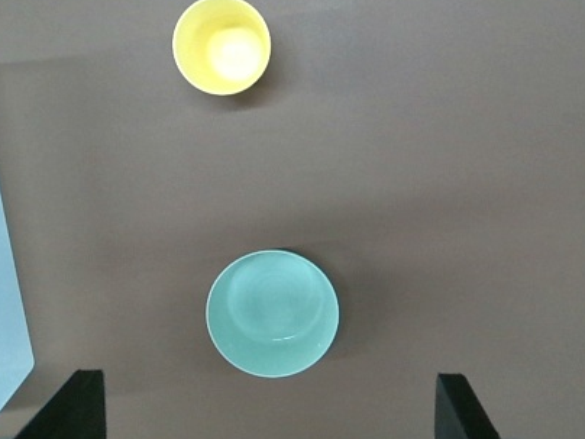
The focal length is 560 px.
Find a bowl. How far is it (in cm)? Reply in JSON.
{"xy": [272, 307], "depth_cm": 54.8}
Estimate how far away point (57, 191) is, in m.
0.532
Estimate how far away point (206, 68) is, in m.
0.491
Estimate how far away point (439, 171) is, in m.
0.529
